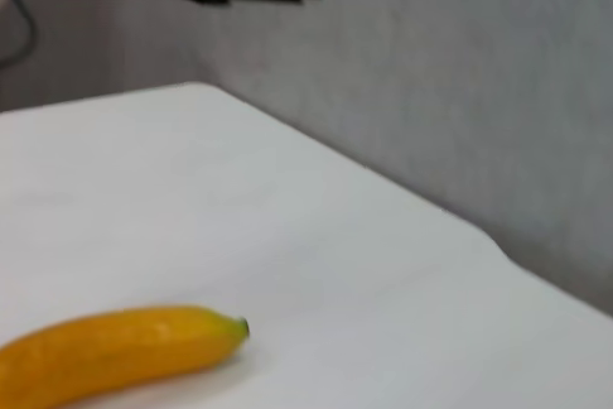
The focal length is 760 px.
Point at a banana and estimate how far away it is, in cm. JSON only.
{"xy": [90, 357], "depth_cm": 41.2}
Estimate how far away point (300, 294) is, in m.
0.539
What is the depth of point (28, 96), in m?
1.272
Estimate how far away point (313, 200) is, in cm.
67.2
